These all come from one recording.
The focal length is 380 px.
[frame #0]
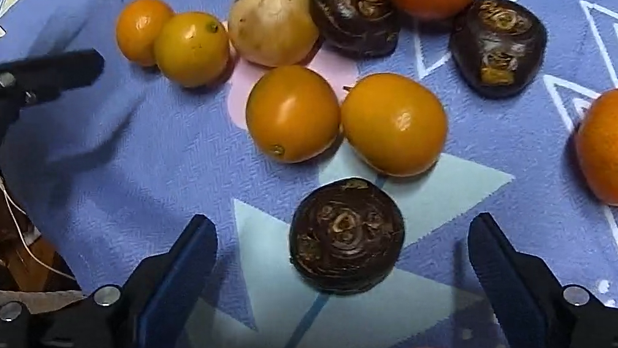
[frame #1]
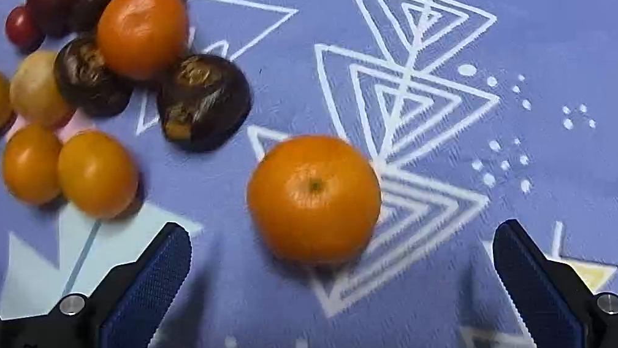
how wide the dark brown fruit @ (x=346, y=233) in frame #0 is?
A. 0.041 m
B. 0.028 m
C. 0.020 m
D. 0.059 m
A
